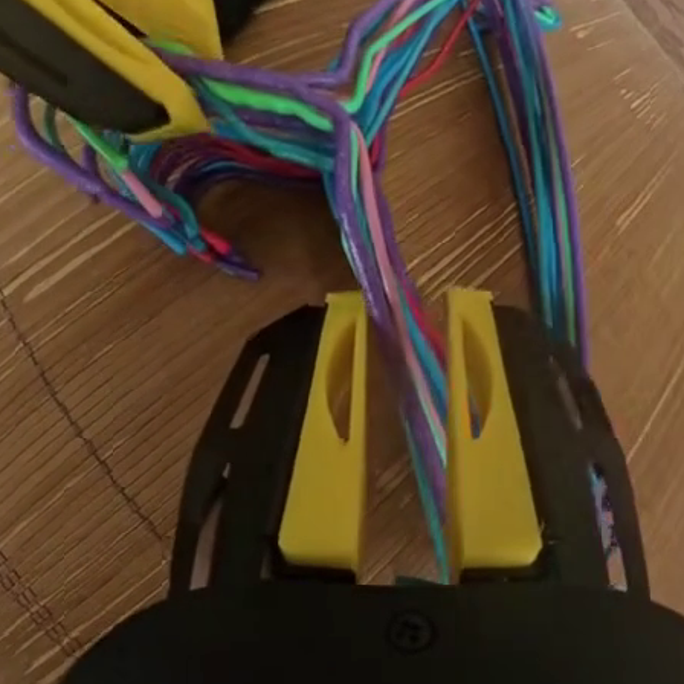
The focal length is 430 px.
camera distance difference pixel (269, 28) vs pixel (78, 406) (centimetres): 6.4
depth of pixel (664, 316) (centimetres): 34.0
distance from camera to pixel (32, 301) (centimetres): 22.7
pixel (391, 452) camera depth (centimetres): 26.6
